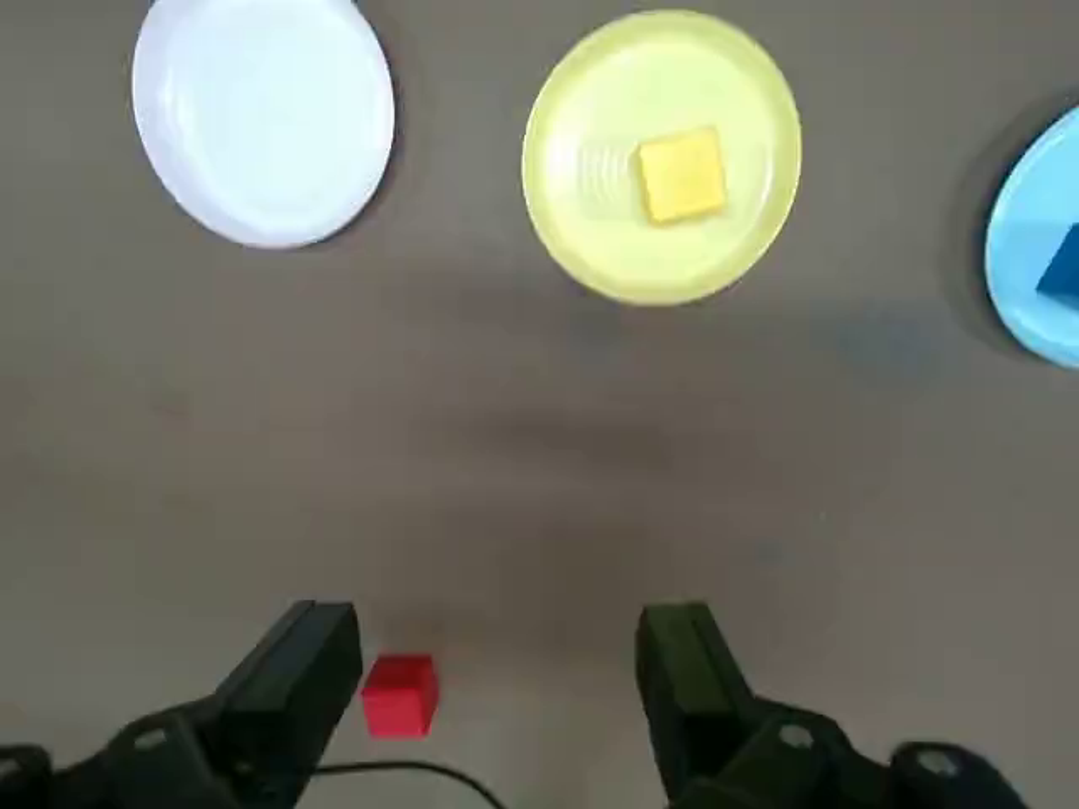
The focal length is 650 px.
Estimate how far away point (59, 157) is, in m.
0.48
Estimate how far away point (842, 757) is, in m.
0.09
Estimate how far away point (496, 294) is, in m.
0.48
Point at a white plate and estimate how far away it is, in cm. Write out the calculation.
Position in the image: (263, 115)
Edge pixels: (137, 124), (395, 124)
Apparent size = 395 - 137 = 258 px
Actual size ≈ 18.4 cm
Distance = focal length × actual size / apparent size = 650 × 18.4 / 258 = 46.4 cm
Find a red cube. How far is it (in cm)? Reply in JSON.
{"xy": [400, 695], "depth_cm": 53.1}
